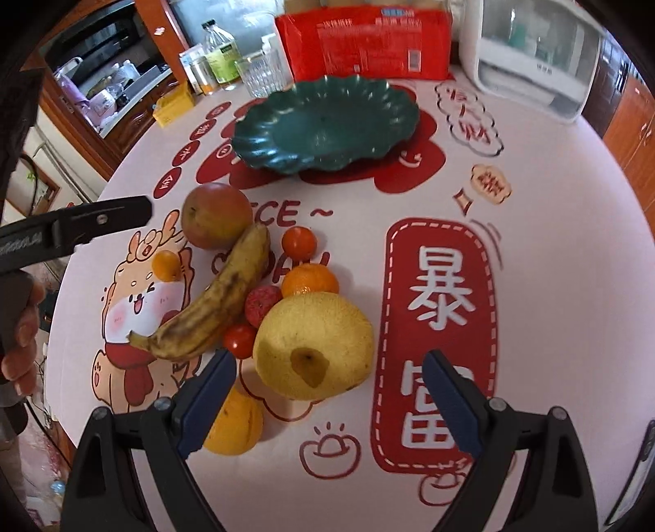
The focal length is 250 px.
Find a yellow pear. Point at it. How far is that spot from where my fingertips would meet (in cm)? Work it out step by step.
Where the fingertips would meet: pixel (330, 350), depth ≈ 12.9 cm
Yellow pear: pixel (313, 346), depth ≈ 12.4 cm
Ahead = object depth - fingertip depth = 12.4 - 12.9 = -0.5 cm
Right of the fingertips ≈ -0.9 cm
Down from the fingertips ≈ -0.4 cm
Total distance = sqrt(ahead^2 + right^2 + down^2) = sqrt((-0.5)^2 + (-0.9)^2 + (-0.4)^2) = 1.1 cm
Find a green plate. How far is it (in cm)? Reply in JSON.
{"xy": [327, 125], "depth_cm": 27.0}
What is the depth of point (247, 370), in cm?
18.3
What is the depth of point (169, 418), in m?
0.064
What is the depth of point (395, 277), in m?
0.191
